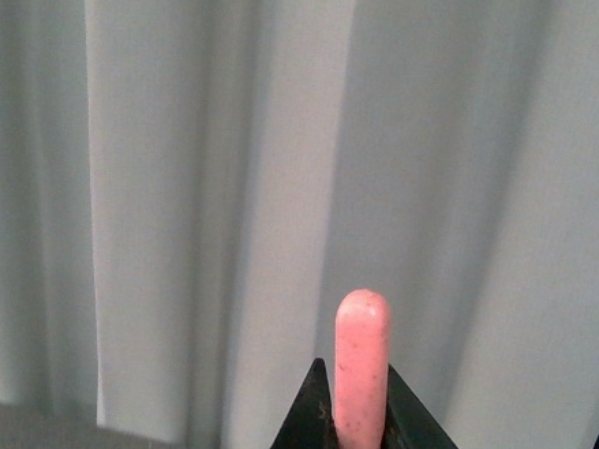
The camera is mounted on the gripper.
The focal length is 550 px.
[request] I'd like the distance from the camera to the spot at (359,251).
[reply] I'd say 39.9 centimeters.
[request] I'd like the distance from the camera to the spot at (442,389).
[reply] I'd say 45.6 centimeters.
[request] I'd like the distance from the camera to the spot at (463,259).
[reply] I'd say 41.3 centimeters.
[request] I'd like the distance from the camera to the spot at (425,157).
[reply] I'd say 37.7 centimeters.
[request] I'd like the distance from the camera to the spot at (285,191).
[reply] I'd say 39.2 centimeters.
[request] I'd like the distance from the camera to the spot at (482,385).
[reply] I'd say 42.6 centimeters.
